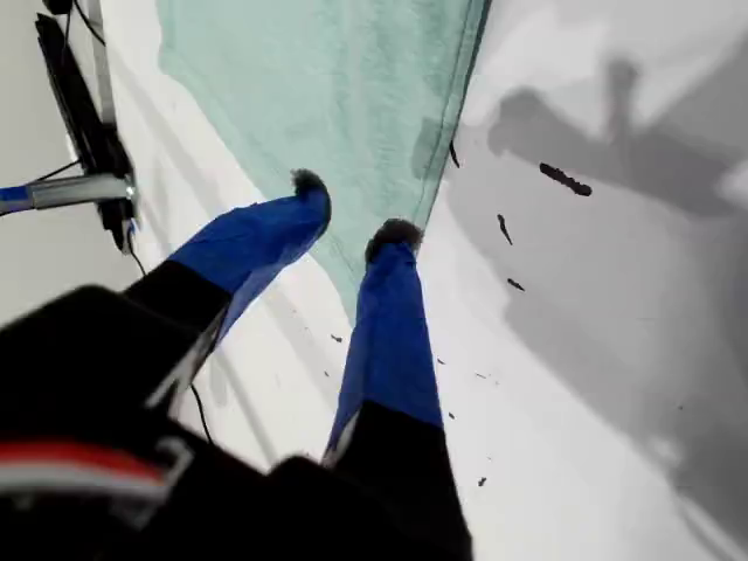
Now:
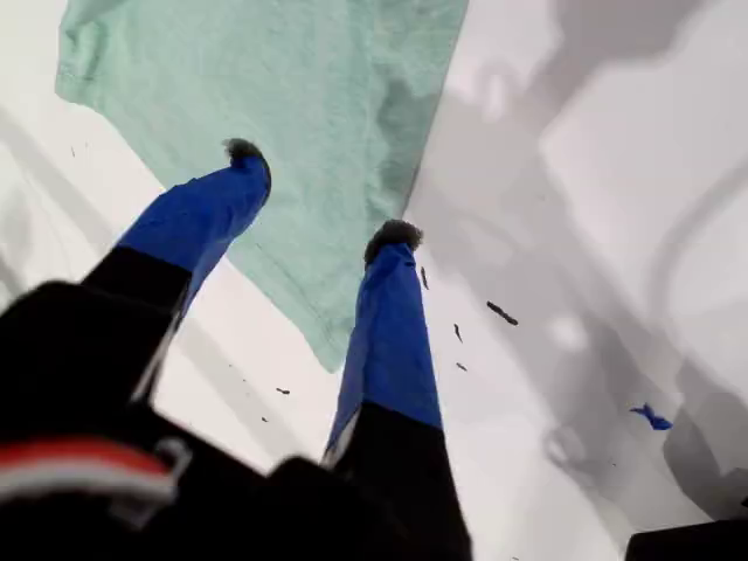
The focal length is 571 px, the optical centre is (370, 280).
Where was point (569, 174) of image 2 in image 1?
out of view
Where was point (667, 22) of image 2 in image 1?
out of view
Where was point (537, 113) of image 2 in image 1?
out of view
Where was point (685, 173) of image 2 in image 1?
out of view
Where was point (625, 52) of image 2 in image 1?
out of view
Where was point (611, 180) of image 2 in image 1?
out of view
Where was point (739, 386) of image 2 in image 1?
out of view
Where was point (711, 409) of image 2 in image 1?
out of view
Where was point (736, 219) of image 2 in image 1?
out of view
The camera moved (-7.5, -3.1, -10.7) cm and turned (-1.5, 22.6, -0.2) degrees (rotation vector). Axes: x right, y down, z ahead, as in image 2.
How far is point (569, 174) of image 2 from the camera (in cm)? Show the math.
Same point in image 1: out of view, so can't triangulate
Estimated depth ~ 23.4 cm
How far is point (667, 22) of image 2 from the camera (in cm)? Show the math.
Same point in image 1: out of view, so can't triangulate
Estimated depth ~ 20.0 cm
